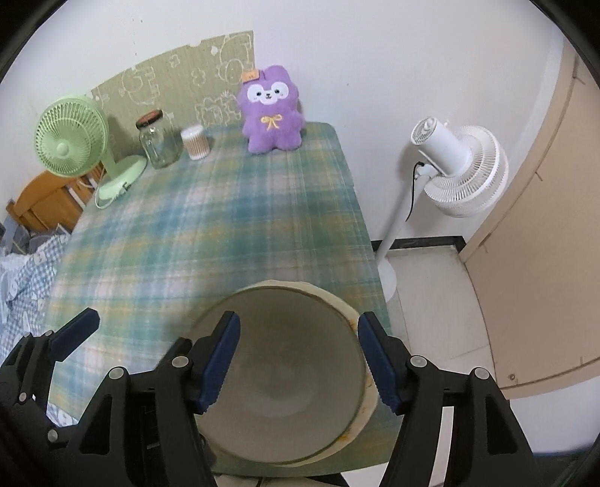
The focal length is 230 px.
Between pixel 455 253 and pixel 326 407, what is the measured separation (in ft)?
4.383

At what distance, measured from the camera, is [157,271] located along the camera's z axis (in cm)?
32.7

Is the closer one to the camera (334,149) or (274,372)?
(274,372)

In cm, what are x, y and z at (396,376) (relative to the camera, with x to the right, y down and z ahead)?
(3.4, 4.2, 6.8)

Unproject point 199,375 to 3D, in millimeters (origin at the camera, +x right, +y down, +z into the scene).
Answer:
(-34, 41, 67)

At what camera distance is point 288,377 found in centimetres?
23.1

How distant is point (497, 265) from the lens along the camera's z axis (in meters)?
0.836

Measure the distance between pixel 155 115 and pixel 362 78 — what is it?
514 mm

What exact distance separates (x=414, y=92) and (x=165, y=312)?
30.47 inches

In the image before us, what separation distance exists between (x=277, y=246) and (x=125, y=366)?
0.305 meters

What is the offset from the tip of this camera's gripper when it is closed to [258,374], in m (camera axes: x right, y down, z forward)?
(-0.045, 0.096, 0.105)

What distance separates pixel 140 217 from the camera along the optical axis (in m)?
0.396

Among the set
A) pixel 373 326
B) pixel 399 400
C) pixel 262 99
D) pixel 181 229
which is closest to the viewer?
pixel 399 400

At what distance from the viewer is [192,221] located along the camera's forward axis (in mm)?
380

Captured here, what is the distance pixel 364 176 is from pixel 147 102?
736 millimetres

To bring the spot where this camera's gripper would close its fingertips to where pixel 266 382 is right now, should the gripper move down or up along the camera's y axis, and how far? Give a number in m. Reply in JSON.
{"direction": "down", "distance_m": 0.104}

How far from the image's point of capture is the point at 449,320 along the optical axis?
3.160 ft

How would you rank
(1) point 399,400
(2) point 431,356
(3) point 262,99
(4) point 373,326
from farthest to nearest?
1. (2) point 431,356
2. (3) point 262,99
3. (4) point 373,326
4. (1) point 399,400

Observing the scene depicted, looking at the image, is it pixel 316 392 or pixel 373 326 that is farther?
pixel 316 392

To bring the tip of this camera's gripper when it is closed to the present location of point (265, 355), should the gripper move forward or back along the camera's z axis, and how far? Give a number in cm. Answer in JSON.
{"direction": "forward", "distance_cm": 11.2}

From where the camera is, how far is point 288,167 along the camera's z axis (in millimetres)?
445

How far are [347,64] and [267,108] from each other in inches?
9.83

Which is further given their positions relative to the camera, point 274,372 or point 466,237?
point 466,237

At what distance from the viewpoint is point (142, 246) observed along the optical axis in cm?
35.6

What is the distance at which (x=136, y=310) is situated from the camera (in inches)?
11.44

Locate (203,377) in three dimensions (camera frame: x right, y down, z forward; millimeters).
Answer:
(-33, 42, 67)

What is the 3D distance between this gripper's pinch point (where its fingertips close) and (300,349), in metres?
0.131
